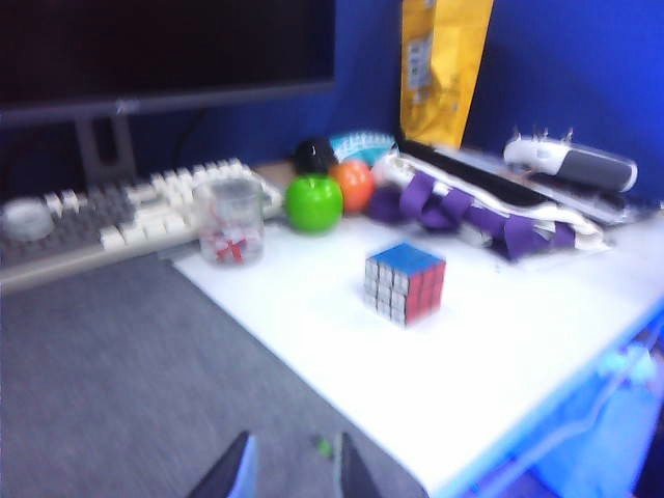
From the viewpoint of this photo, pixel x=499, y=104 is ninety centimetres away.
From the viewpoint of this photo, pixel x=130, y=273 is fifty centimetres away.
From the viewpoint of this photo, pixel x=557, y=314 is forty-eight centimetres away.
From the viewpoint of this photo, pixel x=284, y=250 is sixty centimetres away.
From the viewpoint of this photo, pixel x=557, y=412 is forty-two centimetres away.
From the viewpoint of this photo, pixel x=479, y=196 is sixty-two centimetres away.
